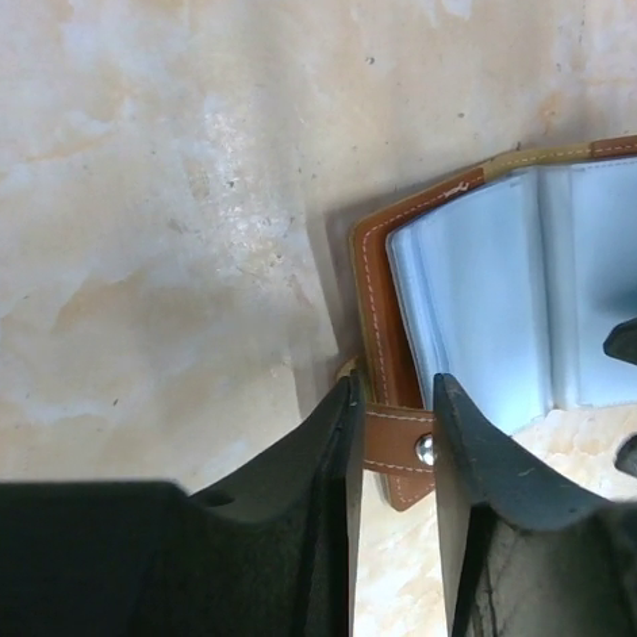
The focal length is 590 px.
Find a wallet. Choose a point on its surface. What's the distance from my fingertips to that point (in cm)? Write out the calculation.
Where the fingertips would meet: at (397, 388), depth ≈ 14.9 cm
Wallet: at (572, 237), depth ≈ 19.4 cm
Ahead = object depth − fingertip depth = 19.4 − 14.9 = 4.5 cm
Right of the fingertips ≈ 5.8 cm
Down from the fingertips ≈ -4.4 cm
Straight-line distance = √(ahead² + right² + down²) = √(4.5² + 5.8² + (-4.4)²) = 8.6 cm
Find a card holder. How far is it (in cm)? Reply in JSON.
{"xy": [398, 426], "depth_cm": 16.0}
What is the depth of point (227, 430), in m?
0.157
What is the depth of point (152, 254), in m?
0.135
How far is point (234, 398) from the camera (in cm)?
15.6
